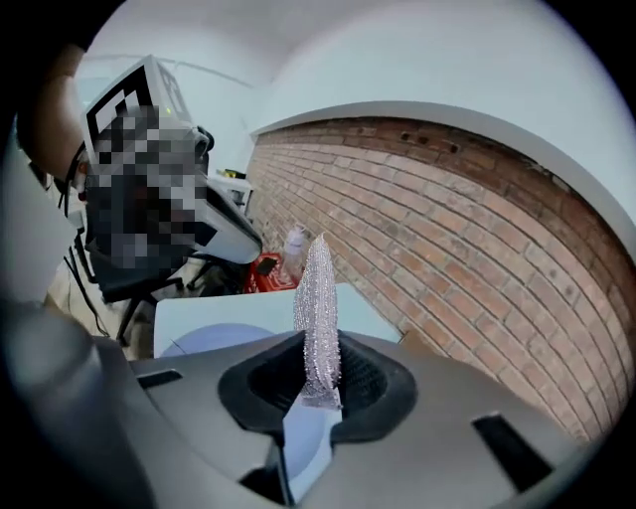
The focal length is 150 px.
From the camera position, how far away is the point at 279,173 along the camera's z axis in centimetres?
114.4

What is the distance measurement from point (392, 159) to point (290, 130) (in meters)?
1.10

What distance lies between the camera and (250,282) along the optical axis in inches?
35.87

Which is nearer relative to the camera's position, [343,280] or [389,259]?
[389,259]

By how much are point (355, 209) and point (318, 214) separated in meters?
0.23

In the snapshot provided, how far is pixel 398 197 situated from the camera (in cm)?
48.7

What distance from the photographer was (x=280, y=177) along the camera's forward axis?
112.6cm

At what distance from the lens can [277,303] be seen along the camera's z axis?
36.6cm

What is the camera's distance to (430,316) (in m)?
0.39

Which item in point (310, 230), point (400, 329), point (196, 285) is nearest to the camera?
point (400, 329)

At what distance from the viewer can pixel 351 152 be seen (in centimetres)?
63.9

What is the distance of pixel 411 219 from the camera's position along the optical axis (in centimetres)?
45.6

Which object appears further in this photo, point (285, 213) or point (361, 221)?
point (285, 213)

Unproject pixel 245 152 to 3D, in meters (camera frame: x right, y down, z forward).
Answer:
(-1.157, -1.553, 1.836)

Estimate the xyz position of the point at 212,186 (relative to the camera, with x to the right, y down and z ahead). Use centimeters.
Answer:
(-12.5, -7.8, 13.7)

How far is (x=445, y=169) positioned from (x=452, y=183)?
55mm

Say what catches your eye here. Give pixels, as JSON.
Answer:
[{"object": "silvery mesh scrubber", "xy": [318, 309]}]

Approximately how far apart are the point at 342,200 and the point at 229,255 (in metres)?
0.63
